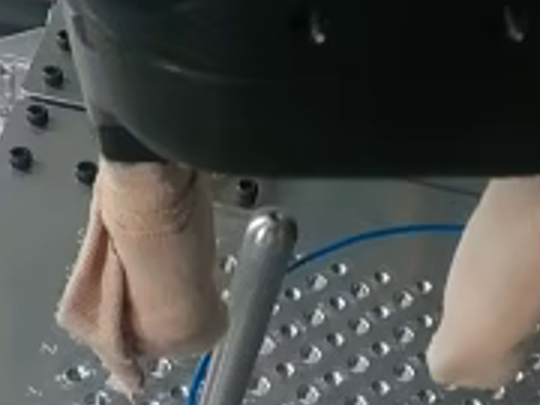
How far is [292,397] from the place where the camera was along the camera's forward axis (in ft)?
1.18

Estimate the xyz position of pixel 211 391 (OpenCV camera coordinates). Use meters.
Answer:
(-0.016, 0.052, 0.249)

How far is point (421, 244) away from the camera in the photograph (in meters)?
0.43

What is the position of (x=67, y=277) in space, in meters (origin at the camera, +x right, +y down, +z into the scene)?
(-0.084, 0.031, 0.377)

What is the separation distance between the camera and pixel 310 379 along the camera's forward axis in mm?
365

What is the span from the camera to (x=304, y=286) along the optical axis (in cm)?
39.9

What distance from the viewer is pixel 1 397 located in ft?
1.09

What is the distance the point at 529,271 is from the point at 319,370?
24.1cm

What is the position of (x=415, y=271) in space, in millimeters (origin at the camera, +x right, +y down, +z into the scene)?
(67, 32, 418)

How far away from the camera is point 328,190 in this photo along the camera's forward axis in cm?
44.3

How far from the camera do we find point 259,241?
0.20 m

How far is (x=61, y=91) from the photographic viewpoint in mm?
452

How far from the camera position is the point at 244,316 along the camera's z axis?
22.1 centimetres
